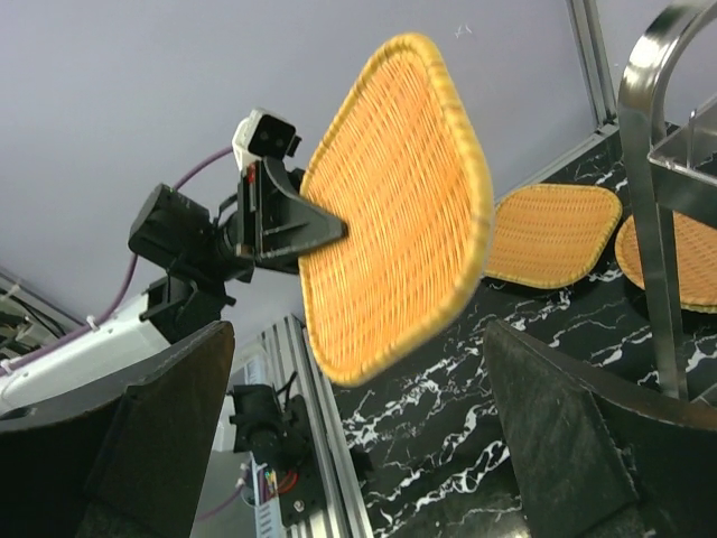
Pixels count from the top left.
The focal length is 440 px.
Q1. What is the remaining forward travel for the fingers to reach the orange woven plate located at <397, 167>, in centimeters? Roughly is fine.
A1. 15 centimeters

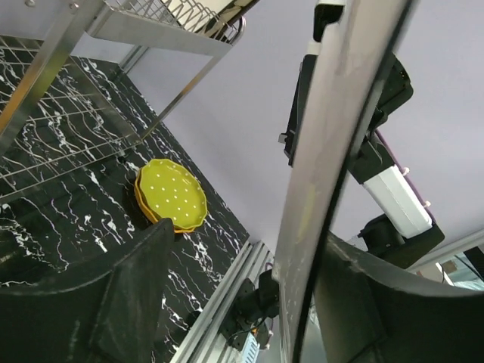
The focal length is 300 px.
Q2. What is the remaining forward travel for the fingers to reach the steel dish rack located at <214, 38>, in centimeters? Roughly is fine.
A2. 39 centimeters

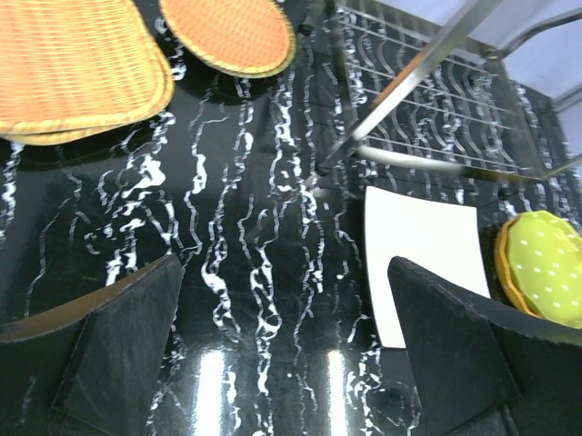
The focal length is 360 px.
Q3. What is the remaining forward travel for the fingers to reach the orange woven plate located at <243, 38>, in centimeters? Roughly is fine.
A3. 43 centimeters

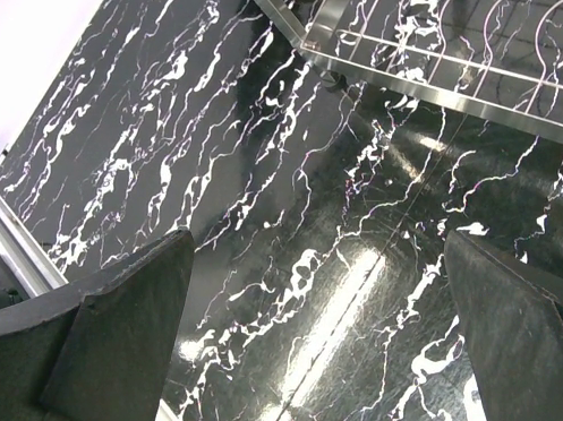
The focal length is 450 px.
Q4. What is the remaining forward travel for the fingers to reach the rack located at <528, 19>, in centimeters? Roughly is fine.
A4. 26 centimeters

